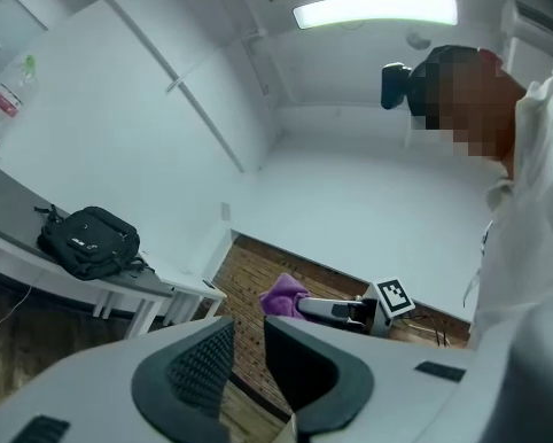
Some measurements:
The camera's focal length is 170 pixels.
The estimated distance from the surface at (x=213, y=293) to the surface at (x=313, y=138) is 8 ft.
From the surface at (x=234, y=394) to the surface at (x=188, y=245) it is 5 ft.
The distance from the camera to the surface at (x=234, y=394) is 4 ft.
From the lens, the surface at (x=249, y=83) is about 6 ft away.
